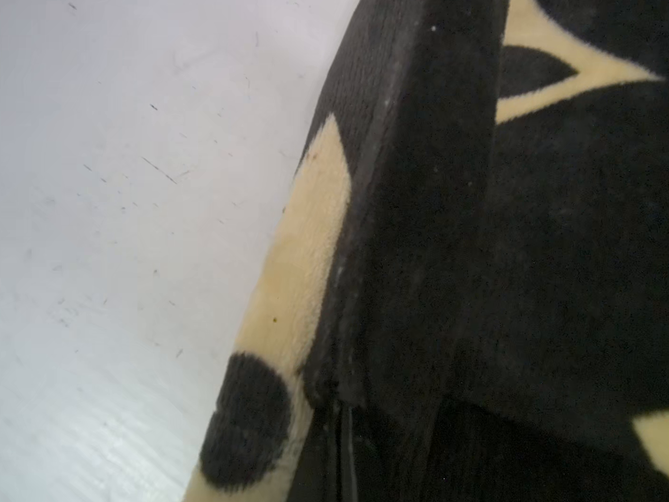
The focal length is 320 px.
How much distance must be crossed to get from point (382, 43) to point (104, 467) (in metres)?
0.169

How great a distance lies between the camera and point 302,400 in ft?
0.294

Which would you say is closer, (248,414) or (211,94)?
(248,414)

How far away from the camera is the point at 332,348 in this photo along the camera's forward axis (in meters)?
0.092

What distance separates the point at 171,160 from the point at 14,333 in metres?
0.080

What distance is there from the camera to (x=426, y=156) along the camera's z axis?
4.24 inches

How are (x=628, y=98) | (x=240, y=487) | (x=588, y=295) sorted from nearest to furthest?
1. (x=240, y=487)
2. (x=588, y=295)
3. (x=628, y=98)

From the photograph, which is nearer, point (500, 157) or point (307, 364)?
point (307, 364)

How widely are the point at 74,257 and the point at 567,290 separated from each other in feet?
0.586

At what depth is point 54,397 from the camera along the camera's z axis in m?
0.110

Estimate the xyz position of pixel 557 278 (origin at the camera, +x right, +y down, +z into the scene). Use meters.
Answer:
(0.075, 0.009, 0.108)

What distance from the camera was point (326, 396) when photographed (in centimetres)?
8.8

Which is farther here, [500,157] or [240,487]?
[500,157]

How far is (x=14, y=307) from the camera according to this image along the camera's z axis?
4.54 inches

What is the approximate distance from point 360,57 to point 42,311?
0.147 metres

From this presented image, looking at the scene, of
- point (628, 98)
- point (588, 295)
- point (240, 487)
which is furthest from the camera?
point (628, 98)

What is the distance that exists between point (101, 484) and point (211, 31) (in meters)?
0.179

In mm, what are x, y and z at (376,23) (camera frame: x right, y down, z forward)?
(16, -82, 122)

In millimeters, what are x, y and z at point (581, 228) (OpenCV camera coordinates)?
(87, -7, 112)

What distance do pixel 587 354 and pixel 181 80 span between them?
0.619 feet

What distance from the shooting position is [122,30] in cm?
14.7

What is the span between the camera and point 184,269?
12.5 cm

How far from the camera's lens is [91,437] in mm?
109
